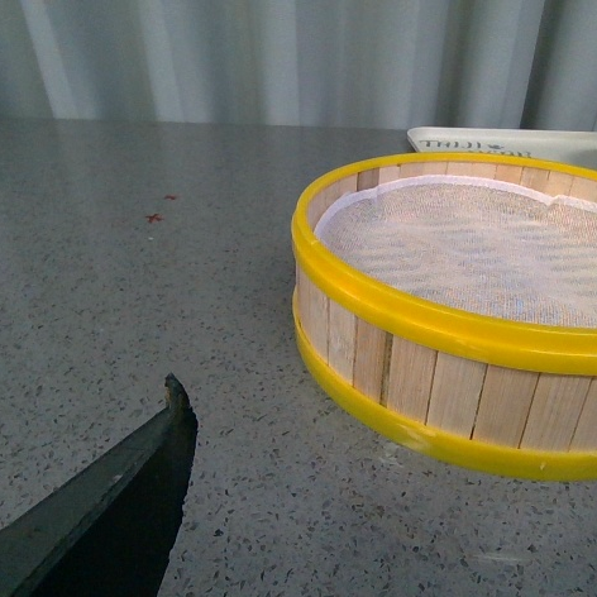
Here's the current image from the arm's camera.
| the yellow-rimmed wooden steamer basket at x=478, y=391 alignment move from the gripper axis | right 35 millimetres, then down 45 millimetres |
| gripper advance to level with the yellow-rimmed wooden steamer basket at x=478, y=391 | 64 millimetres |
